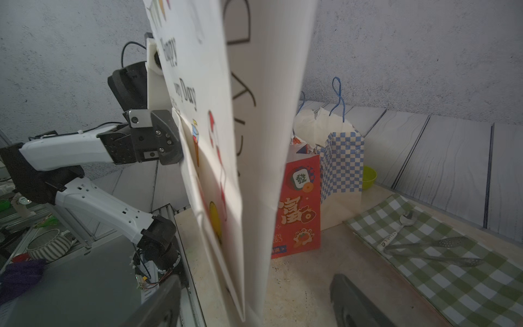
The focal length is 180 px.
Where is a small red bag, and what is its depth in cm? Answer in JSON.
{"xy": [300, 204], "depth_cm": 43.9}
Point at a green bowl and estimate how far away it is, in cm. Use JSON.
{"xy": [369, 176], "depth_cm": 65.9}
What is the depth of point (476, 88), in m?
0.43
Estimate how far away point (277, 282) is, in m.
0.45
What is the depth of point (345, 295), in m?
0.08
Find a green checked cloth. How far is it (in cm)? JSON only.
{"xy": [454, 252], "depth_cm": 41.5}
